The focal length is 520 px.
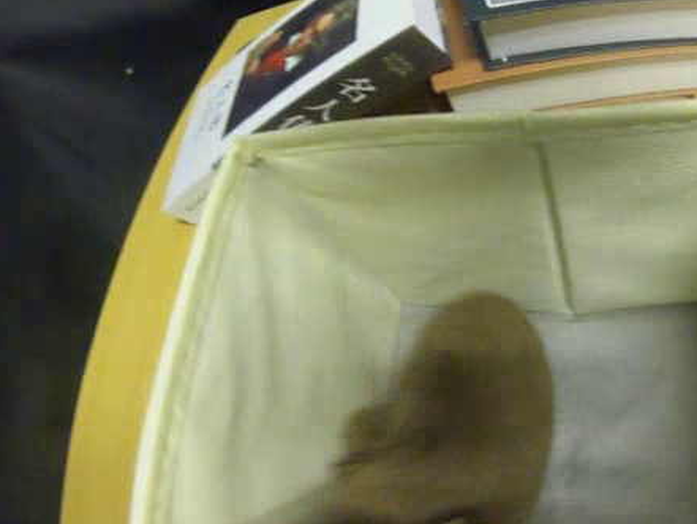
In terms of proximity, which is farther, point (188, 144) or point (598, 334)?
point (188, 144)

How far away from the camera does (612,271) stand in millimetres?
206

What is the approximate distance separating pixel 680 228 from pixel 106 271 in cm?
84.1

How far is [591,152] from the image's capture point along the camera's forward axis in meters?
0.139

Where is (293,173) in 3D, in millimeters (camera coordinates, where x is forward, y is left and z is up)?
(180, 20, 36)

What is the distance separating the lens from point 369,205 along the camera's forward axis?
192 millimetres

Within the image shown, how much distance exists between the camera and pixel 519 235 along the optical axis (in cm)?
19.4

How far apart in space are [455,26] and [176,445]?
301 millimetres

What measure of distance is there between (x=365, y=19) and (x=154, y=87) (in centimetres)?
59.6

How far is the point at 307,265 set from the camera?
0.204 m

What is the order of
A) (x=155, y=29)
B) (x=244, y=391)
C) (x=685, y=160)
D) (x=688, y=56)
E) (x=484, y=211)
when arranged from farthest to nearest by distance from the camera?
1. (x=155, y=29)
2. (x=688, y=56)
3. (x=484, y=211)
4. (x=244, y=391)
5. (x=685, y=160)

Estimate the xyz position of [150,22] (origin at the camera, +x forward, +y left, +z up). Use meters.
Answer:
(0.661, 0.303, 0.417)

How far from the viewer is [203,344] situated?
0.474ft

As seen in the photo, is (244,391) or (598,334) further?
(598,334)

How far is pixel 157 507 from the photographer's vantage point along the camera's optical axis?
0.115m

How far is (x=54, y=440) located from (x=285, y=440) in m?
0.721

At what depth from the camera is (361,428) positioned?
0.223 m

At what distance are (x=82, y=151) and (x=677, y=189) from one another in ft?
2.913

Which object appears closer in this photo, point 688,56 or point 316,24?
point 688,56

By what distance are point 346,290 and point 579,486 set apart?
0.519 feet

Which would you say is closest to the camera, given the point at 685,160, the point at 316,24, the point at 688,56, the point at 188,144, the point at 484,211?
the point at 685,160

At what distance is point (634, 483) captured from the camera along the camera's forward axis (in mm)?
199

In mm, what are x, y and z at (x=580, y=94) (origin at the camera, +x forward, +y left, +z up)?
(272, -132, 119)
